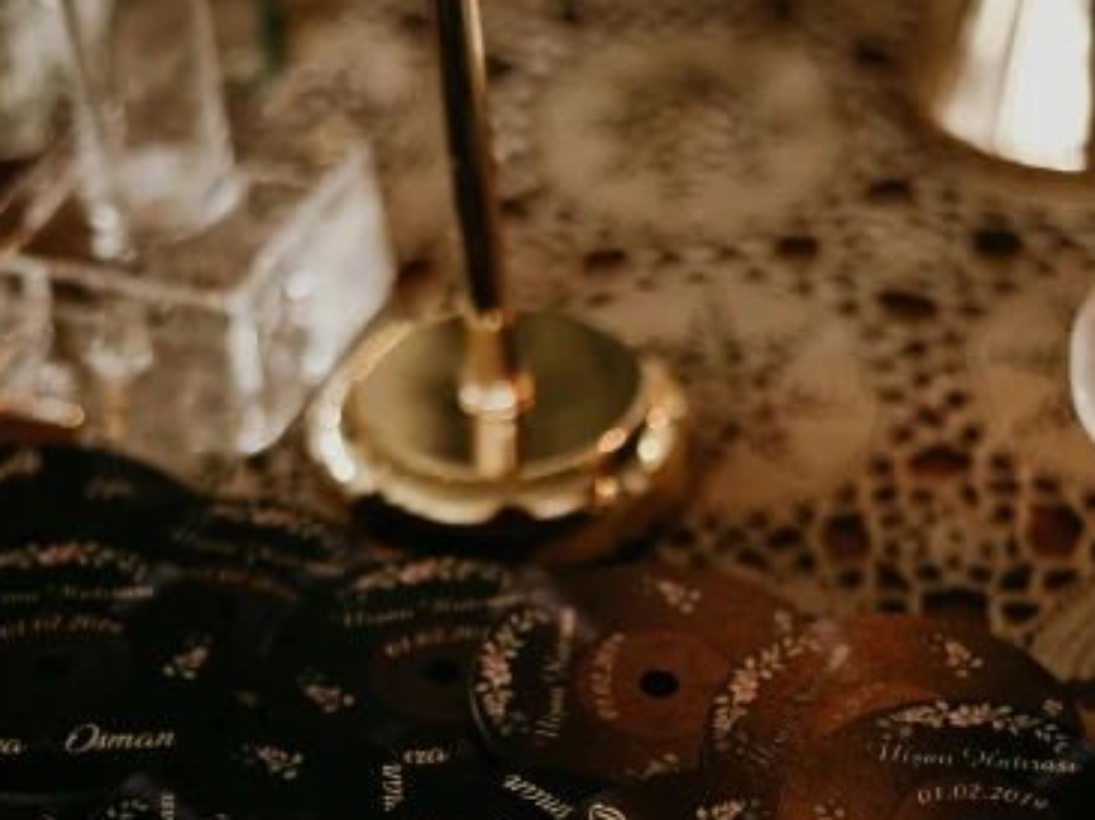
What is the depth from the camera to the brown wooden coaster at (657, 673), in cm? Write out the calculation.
Edges: (492, 625), (799, 625)
Physical size across the view ≈ 8.4 cm
Apparent size = 799 - 492 = 307 px
Focal length ≈ 2200 px
Distance from the camera = focal length * physical size / apparent size = 2200 * 8.4 / 307 = 60.2 cm
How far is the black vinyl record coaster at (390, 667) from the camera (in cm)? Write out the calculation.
Edges: (260, 703), (518, 578)
Physical size across the view ≈ 8.1 cm
Apparent size = sqrt((518 - 260)^2 + (703 - 578)^2) = 287 px
Distance from the camera = focal length * physical size / apparent size = 2200 * 8.1 / 287 = 62.1 cm
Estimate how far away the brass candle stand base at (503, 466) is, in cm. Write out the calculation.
Edges: (305, 411), (685, 464)
Physical size across the view ≈ 12.5 cm
Apparent size = sqrt((685 - 305)^2 + (464 - 411)^2) = 384 px
Distance from the camera = focal length * physical size / apparent size = 2200 * 12.5 / 384 = 71.6 cm
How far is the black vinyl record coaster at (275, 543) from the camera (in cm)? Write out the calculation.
Edges: (168, 521), (361, 564)
Physical size across the view ≈ 5.9 cm
Apparent size = sqrt((361 - 168)^2 + (564 - 521)^2) = 198 px
Distance from the camera = focal length * physical size / apparent size = 2200 * 5.9 / 198 = 65.6 cm
